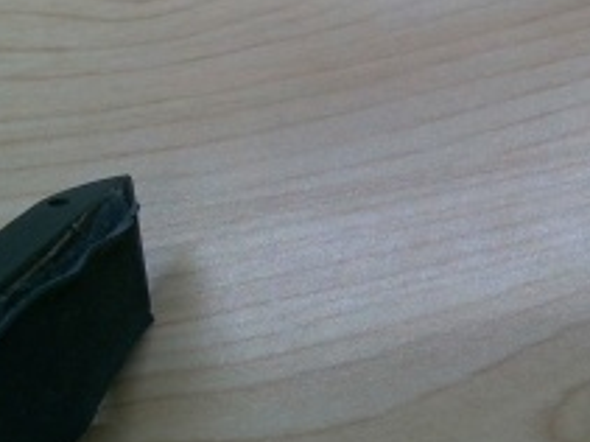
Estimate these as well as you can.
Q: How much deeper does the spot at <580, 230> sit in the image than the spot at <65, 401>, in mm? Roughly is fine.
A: 24 mm
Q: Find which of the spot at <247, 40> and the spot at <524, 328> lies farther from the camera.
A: the spot at <247, 40>
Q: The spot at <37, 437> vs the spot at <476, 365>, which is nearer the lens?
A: the spot at <37, 437>
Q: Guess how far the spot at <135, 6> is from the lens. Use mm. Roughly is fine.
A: 127 mm
